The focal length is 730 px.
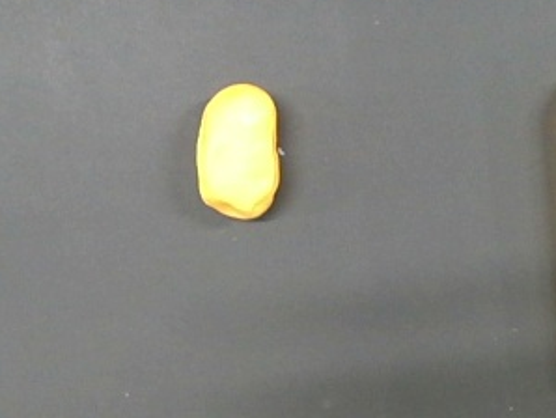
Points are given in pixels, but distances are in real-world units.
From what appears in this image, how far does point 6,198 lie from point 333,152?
24.9 cm

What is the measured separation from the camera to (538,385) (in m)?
0.572

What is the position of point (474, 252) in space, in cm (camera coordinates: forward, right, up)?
(56.1, 15.0, -3.5)

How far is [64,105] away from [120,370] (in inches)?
8.18

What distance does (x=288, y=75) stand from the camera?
1.785ft

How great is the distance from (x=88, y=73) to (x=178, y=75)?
0.066 m

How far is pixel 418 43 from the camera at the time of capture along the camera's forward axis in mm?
545

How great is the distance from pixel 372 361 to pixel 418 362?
37 millimetres

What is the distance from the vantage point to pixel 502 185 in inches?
21.92

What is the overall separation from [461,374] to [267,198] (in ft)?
0.696

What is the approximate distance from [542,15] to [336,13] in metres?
0.149

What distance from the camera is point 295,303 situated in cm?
55.9

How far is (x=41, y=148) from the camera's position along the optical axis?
0.540m

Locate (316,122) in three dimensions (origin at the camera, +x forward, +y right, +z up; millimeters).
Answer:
(548, 28, 63)

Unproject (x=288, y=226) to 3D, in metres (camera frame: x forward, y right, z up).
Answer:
(0.554, 0.007, -0.014)

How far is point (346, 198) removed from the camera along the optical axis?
55.4 centimetres

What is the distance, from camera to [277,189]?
1.705 ft

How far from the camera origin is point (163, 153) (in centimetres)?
54.5
